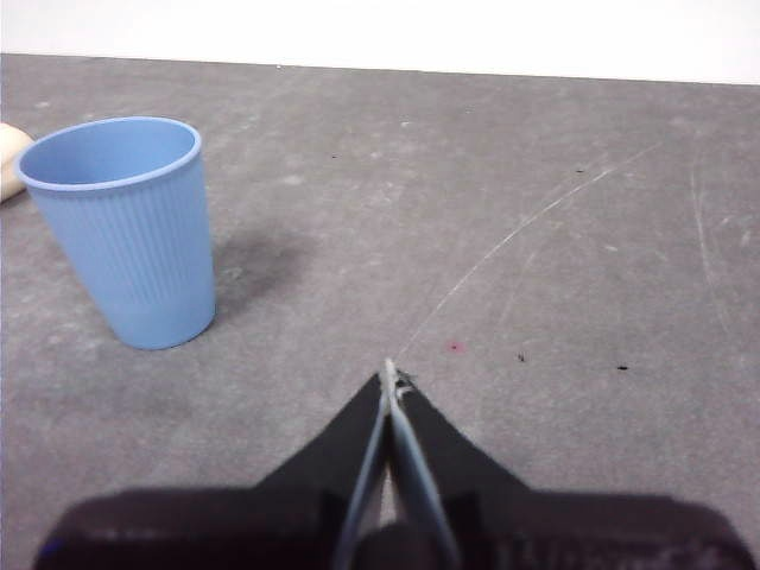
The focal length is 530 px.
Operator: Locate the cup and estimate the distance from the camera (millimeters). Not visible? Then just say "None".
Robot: (125, 232), 241 mm
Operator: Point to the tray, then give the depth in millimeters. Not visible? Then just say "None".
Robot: None
